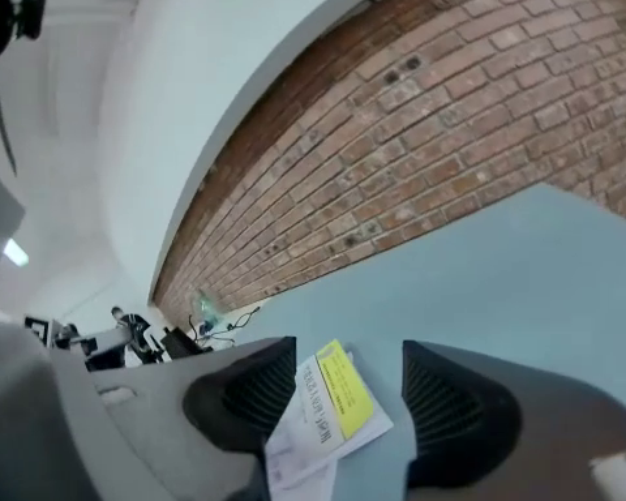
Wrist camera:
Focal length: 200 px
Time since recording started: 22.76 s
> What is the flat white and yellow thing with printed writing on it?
It looks like a printed card or booklet.
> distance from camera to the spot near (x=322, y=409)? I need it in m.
0.221
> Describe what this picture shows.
A gripper with two black fingers is held over a pale blue-grey surface with a white and yellow printed item on it, beside a brick wall, with a person in the background on the left.
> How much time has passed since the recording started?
22.76 s have passed since the recording started.
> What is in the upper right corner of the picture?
A brick wall
